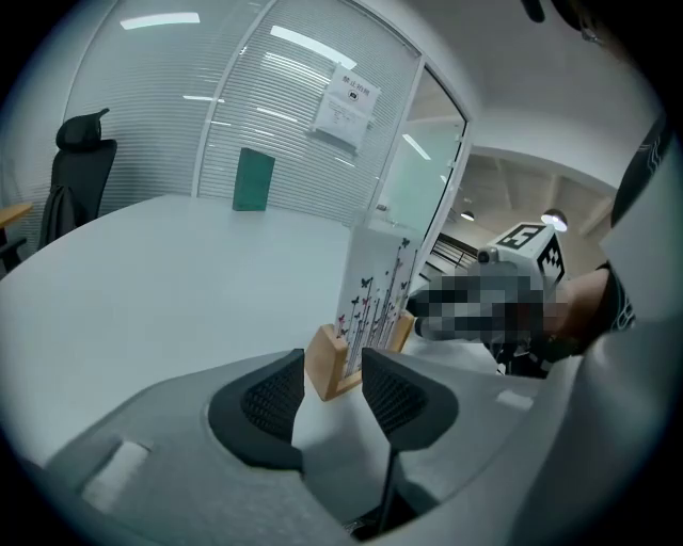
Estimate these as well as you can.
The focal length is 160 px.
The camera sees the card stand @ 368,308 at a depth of 13 cm.
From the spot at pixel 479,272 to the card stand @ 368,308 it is 16 cm.
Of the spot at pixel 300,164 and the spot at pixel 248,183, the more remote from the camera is the spot at pixel 300,164.
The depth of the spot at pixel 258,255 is 31 cm.
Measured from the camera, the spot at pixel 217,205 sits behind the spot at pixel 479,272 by 41 cm.
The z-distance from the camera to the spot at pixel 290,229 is 54 cm.
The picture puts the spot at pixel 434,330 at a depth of 13 cm.
